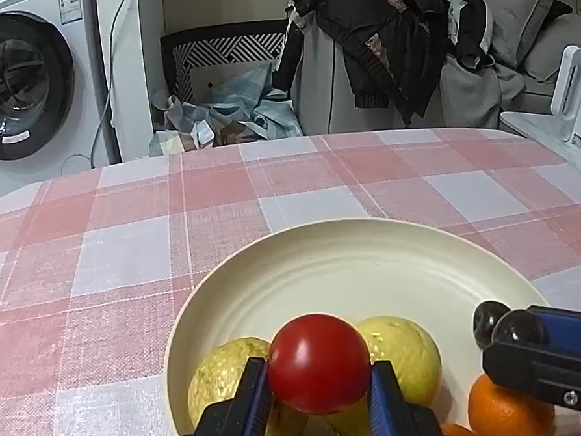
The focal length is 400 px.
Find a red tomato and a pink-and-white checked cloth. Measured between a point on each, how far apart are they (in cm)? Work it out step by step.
Red tomato: pixel (316, 356), depth ≈ 10.7 cm
Pink-and-white checked cloth: pixel (28, 362), depth ≈ 18.3 cm
Gap in the image plane ≈ 17.1 cm
Depth gap = 18.3 - 10.7 = 7.6 cm
Total distance = √(gap in the image plane² + depth gap²) = √(17.1² + 7.6²) = 18.7 cm
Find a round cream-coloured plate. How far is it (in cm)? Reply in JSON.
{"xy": [353, 271], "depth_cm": 23.8}
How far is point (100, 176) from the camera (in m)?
0.349
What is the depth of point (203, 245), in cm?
27.0
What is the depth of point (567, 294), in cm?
23.9
